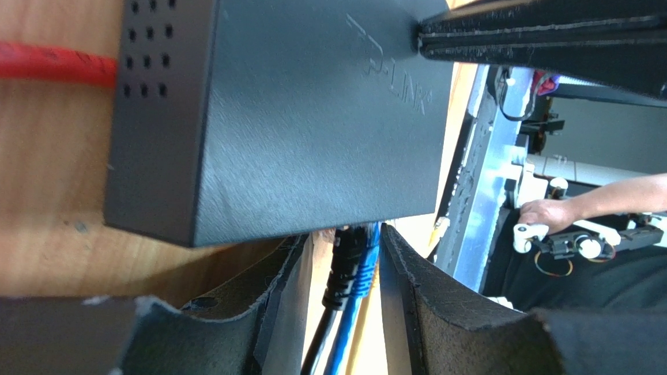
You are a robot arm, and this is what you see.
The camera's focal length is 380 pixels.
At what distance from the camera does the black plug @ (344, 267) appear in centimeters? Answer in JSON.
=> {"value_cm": 14.4}
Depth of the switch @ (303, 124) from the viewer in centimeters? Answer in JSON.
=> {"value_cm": 8.4}
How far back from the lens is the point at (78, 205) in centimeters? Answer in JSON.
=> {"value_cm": 7.7}
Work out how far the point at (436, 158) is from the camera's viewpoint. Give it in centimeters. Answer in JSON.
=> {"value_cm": 18.8}
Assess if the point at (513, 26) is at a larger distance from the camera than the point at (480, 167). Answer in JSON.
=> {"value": false}
